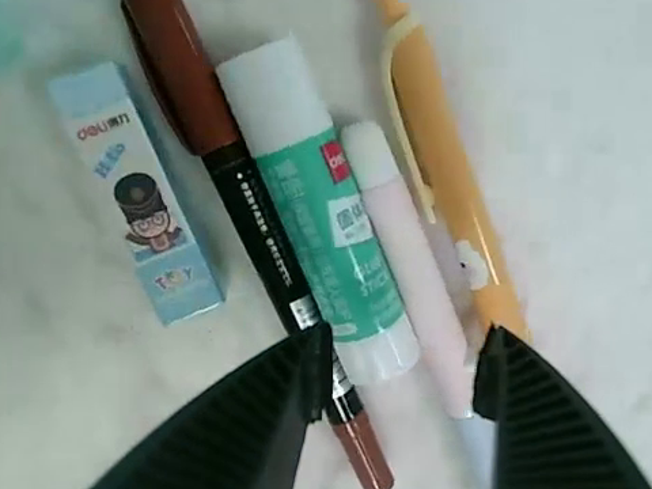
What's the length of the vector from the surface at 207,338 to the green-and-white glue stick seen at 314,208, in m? 0.048 m
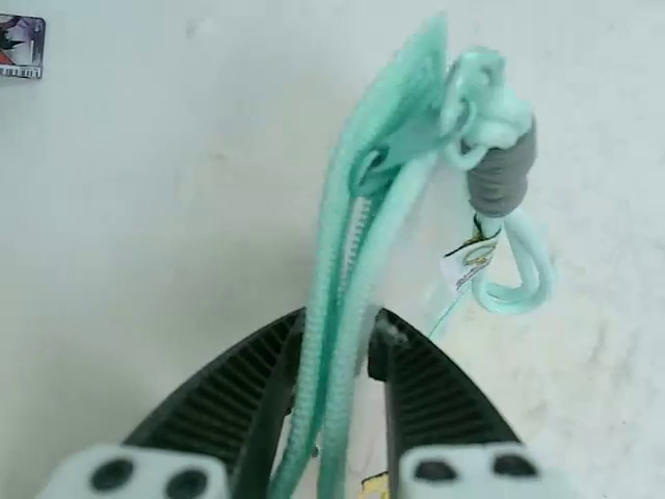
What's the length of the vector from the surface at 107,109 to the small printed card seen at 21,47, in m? 0.096 m
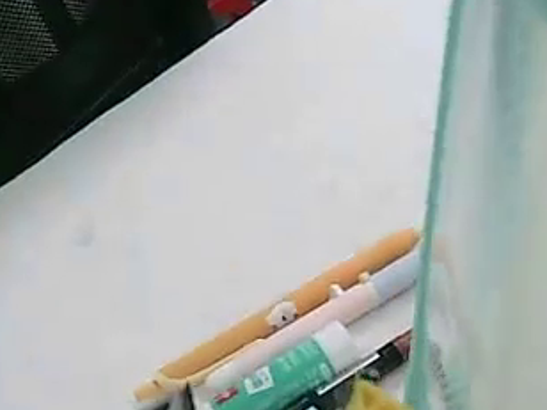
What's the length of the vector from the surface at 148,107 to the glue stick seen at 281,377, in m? 0.266 m
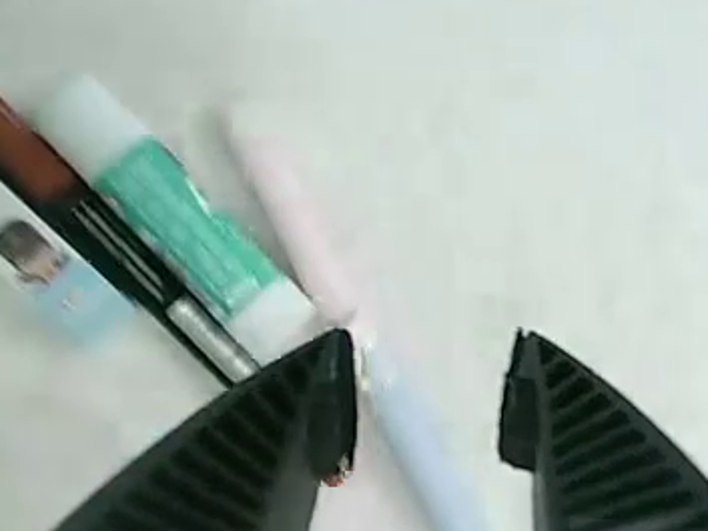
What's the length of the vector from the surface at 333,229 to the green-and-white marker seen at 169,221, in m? 0.044 m
